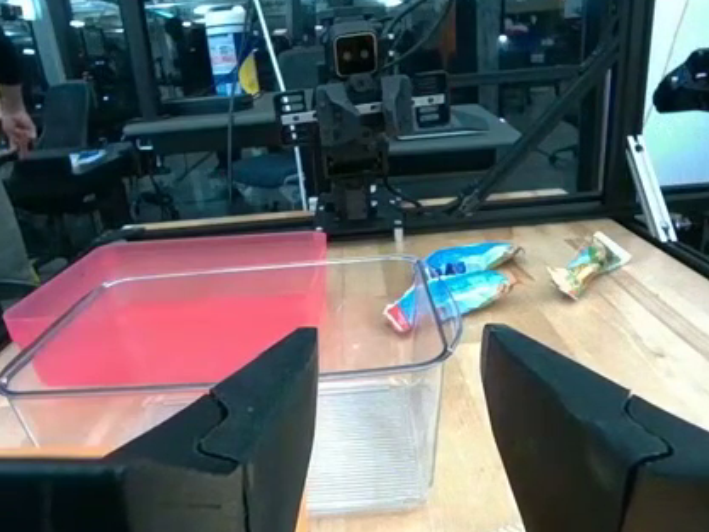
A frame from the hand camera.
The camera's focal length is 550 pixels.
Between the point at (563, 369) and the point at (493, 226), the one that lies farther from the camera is the point at (493, 226).
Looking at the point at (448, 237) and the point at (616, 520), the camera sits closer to the point at (616, 520).
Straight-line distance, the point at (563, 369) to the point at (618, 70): 737 mm.
